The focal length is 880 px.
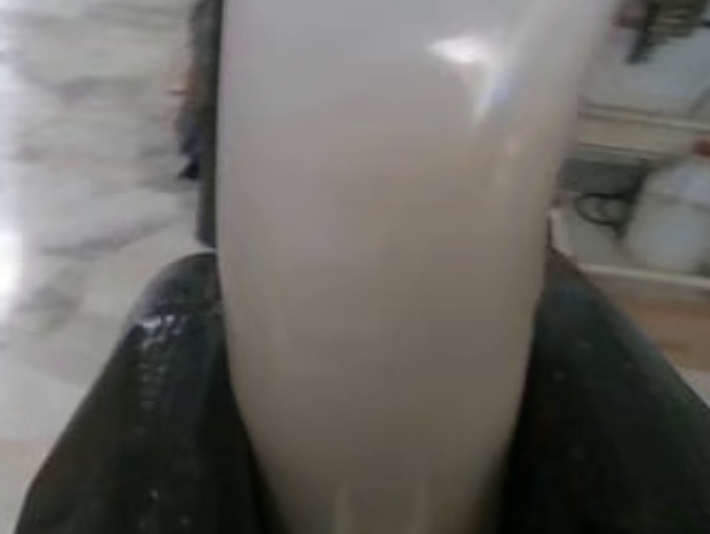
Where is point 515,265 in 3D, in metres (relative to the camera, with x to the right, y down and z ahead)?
(0.010, 0.000, 0.059)

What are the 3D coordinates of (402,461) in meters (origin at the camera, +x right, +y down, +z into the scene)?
(0.003, 0.013, 0.062)

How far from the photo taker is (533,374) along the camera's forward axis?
0.217 ft

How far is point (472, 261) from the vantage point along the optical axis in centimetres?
5.6

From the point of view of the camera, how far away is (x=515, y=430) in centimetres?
6.8

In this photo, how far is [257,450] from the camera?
0.06 m

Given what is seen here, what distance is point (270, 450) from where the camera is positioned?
0.06 m

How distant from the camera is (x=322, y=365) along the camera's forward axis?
59mm

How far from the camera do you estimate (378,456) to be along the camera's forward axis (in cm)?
6.1

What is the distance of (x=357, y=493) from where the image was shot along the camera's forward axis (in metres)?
0.06

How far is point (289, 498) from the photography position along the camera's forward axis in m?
0.06
